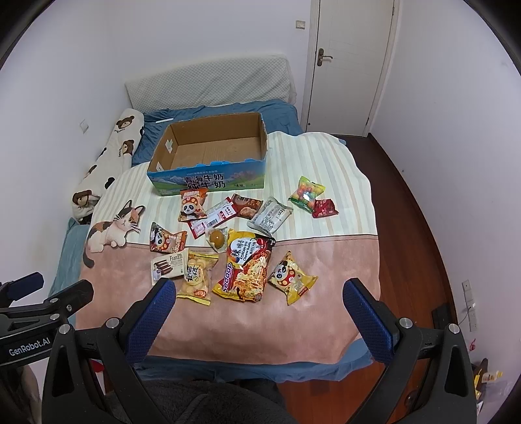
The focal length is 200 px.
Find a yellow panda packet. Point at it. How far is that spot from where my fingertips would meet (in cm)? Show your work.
Where the fingertips would meet: pixel (261, 278), depth ≈ 12.9 cm
Yellow panda packet: pixel (291, 277), depth ≈ 44.5 cm
Forward = object depth - fingertip depth = 44.5 - 12.9 = 31.6 cm
Right of the fingertips ≈ 7.3 cm
Down from the fingertips ≈ 8.9 cm
Straight-line distance = √(forward² + right² + down²) = √(31.6² + 7.3² + 8.9²) = 33.6 cm
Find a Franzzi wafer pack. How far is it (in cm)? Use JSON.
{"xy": [169, 264], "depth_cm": 48.6}
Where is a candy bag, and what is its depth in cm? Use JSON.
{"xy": [307, 192], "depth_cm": 55.4}
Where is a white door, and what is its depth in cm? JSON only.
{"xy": [345, 65], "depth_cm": 137.6}
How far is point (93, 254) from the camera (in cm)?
48.6
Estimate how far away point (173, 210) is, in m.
0.569
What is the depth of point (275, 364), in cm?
40.5
